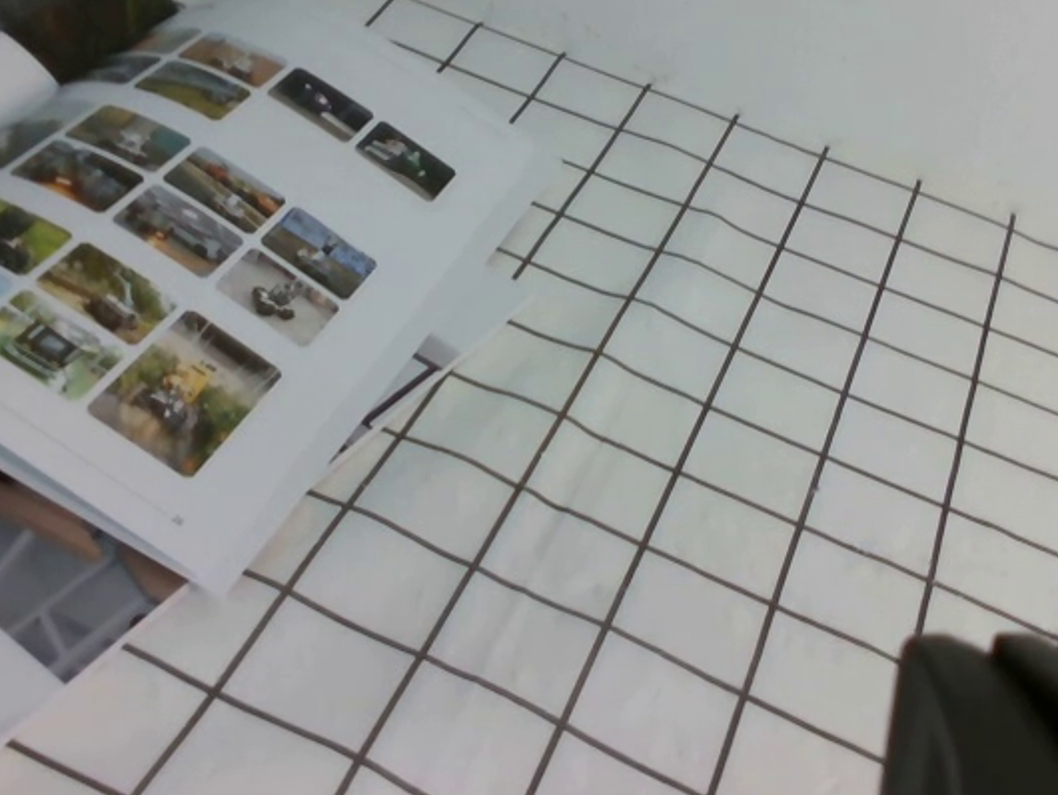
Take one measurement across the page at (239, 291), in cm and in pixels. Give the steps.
Actual size ≈ 18.2 cm
Edge pixels: (20, 120), (375, 398)
Apparent size = sqrt((375 - 20)^2 + (398 - 120)^2) = 451 px
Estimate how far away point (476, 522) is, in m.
0.421
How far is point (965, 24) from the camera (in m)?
0.564
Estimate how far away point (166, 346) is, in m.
0.416
